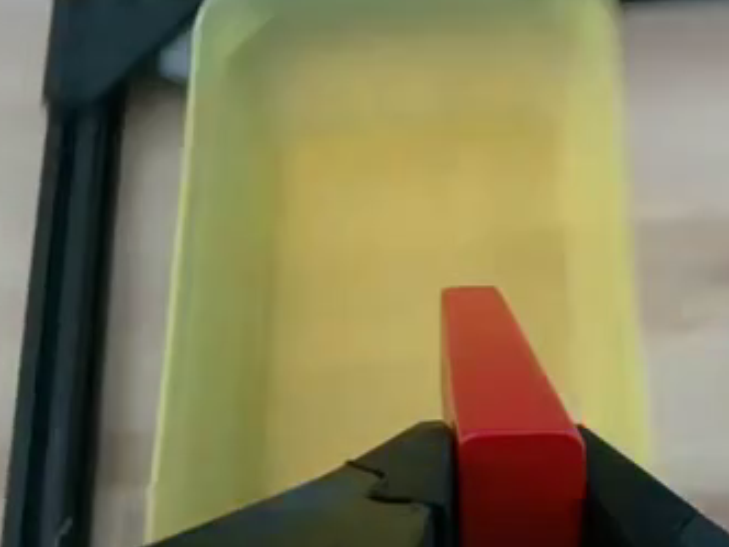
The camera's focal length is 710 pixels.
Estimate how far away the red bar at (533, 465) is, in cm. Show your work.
True size ~ 1.4 cm
Opposite edges: (456, 472), (585, 462)
Apparent size = sqrt((585 - 456)**2 + (472 - 462)**2) = 129 px
Depth = focal length * true size / apparent size = 710 * 1.4 / 129 = 7.7 cm
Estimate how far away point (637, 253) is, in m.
0.261
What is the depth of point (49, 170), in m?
0.270
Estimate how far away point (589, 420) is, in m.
0.244
